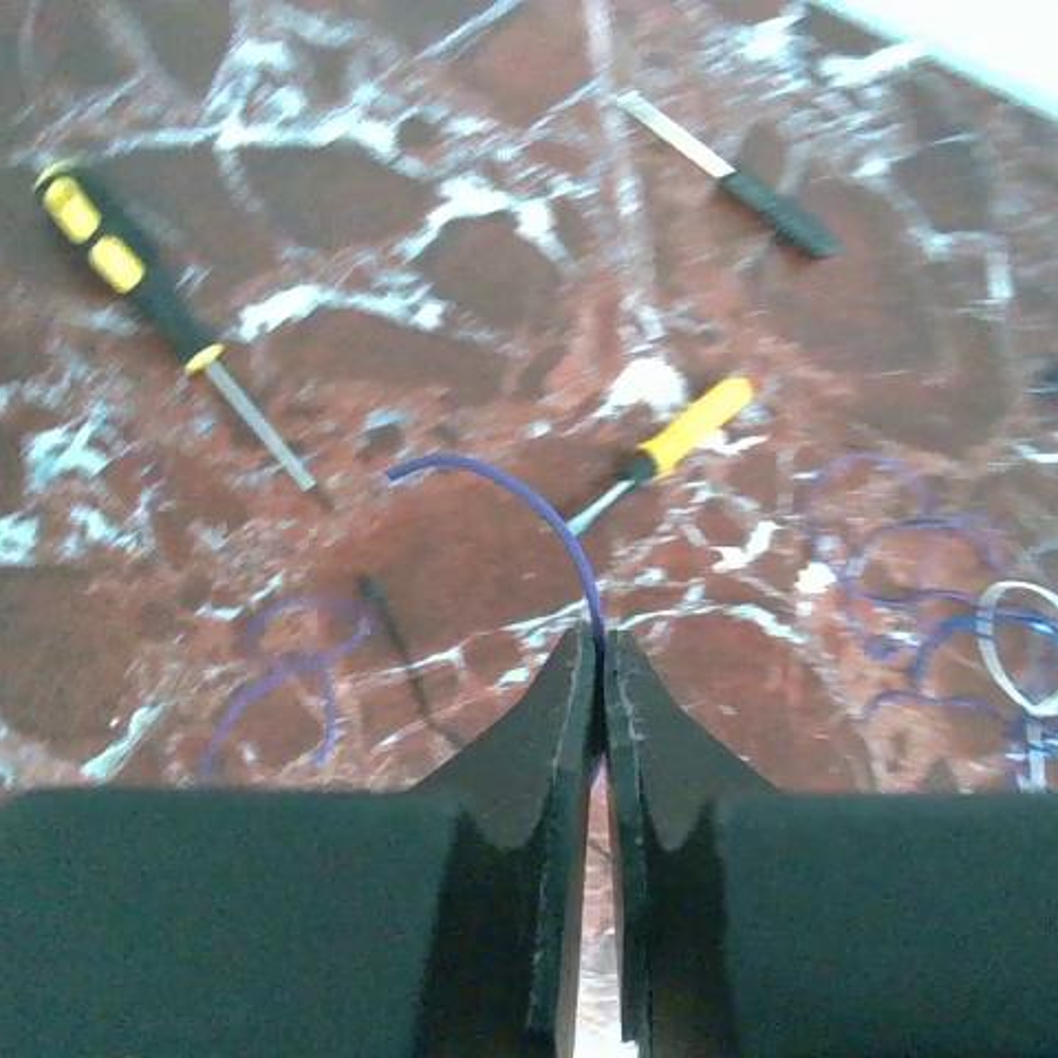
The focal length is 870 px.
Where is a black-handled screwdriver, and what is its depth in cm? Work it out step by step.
Location: (792, 221)
Edges: (629, 91), (832, 254)
Size in pixels = sqrt((832 - 629)**2 + (254 - 91)**2) = 260 px
Real size ~ 14.2 cm
Distance from the camera = focal length * real size / size in pixels = 870 * 14.2 / 260 = 47.5 cm
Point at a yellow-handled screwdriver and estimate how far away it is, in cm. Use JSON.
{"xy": [117, 247], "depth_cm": 31.3}
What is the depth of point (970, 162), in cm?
57.6
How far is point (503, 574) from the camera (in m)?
0.378
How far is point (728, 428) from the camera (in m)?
0.446
